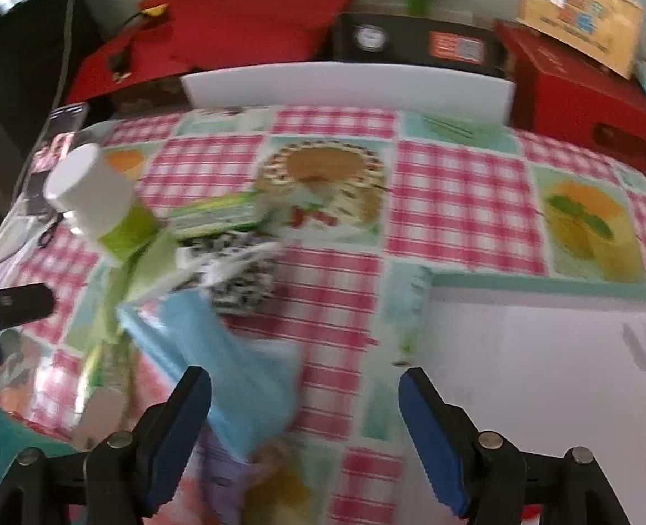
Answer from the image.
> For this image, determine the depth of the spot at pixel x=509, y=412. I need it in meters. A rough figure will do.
0.16 m
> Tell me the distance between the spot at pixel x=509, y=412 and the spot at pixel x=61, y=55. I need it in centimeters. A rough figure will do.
83 cm
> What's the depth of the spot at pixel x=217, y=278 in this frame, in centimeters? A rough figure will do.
19 cm
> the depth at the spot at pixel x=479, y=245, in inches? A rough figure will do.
9 in
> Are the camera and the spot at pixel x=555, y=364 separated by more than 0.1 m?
Yep
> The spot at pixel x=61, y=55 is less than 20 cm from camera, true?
Nope
